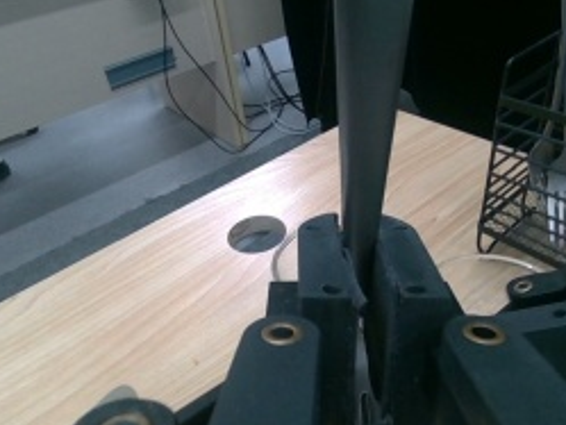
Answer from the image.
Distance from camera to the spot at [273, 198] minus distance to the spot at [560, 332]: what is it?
Compared with the spot at [560, 332], the spot at [273, 198] is farther from the lens by 34 cm.

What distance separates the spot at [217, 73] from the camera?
Along the camera's viewing axis, the spot at [217, 73] is 162 cm out.

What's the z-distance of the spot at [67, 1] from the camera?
The distance from the camera to the spot at [67, 1] is 125 cm.

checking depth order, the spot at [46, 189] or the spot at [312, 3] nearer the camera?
Of the two, the spot at [46, 189] and the spot at [312, 3], the one nearest the camera is the spot at [312, 3].

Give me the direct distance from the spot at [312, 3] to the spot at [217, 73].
The spot at [312, 3] and the spot at [217, 73] sit about 43 cm from each other.

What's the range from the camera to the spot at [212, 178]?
The camera is separated from the spot at [212, 178] by 164 cm.

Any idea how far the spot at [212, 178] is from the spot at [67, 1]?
The spot at [67, 1] lies at a distance from the spot at [212, 178] of about 64 cm.

